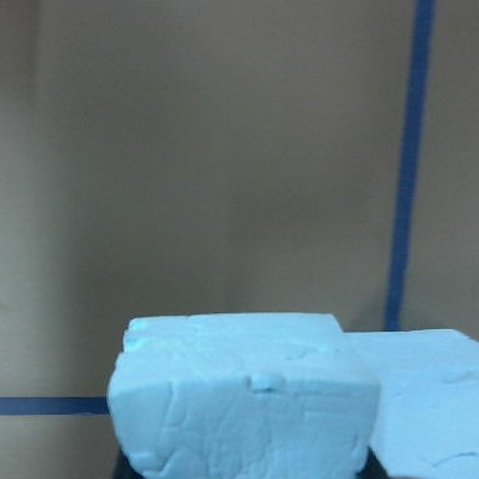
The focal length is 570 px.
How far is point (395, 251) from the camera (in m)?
0.304
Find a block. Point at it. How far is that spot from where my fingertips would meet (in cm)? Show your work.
Where the fingertips would meet: pixel (238, 448), depth ≈ 16.0 cm
Block: pixel (244, 411), depth ≈ 13.6 cm
Forward = object depth − fingertip depth = 13.6 − 16.0 = -2.4 cm
Right of the fingertips ≈ 0.0 cm
Down from the fingertips ≈ -1.8 cm
Total distance = √(forward² + right² + down²) = √((-2.4)² + 0.0² + (-1.8)²) = 3.0 cm
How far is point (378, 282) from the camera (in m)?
0.305
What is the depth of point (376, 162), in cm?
29.7
